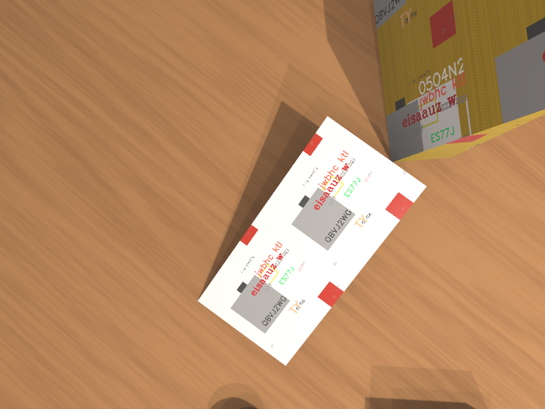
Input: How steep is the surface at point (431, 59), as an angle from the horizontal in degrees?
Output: 74
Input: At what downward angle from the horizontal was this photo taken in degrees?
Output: 86
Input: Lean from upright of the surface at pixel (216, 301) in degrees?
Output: 74
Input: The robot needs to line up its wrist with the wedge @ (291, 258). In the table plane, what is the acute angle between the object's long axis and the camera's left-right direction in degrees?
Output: 54
